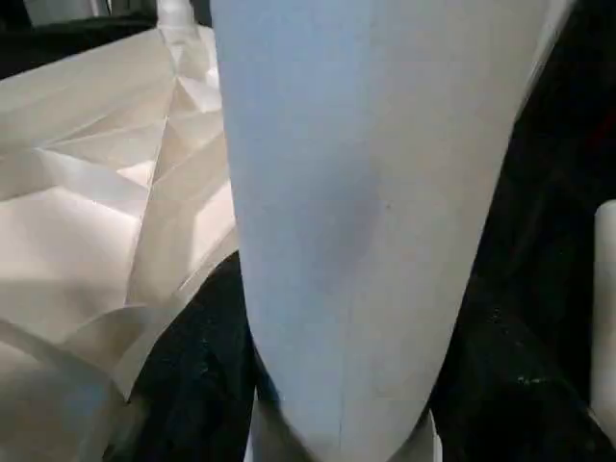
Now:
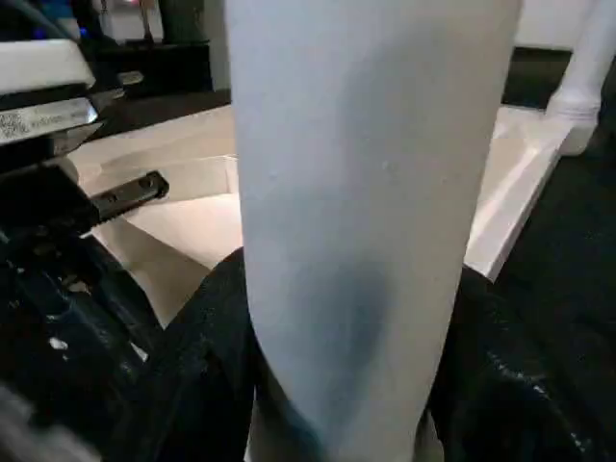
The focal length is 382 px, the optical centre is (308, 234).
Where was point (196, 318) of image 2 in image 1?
on the gripper
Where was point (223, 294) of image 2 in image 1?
on the gripper
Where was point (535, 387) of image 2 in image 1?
on the gripper
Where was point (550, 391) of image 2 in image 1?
on the gripper
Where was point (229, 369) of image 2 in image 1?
on the gripper
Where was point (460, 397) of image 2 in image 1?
on the gripper
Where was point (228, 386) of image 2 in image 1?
on the gripper
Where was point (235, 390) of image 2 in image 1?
on the gripper
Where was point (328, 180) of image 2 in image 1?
out of view
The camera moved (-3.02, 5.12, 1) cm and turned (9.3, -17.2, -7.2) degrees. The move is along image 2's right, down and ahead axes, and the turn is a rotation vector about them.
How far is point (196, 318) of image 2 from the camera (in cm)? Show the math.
In image 1: it moves with the camera, so can't triangulate
Estimated depth ≈ 6.6 cm
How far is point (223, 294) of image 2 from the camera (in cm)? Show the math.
In image 1: it moves with the camera, so can't triangulate
Estimated depth ≈ 7.2 cm
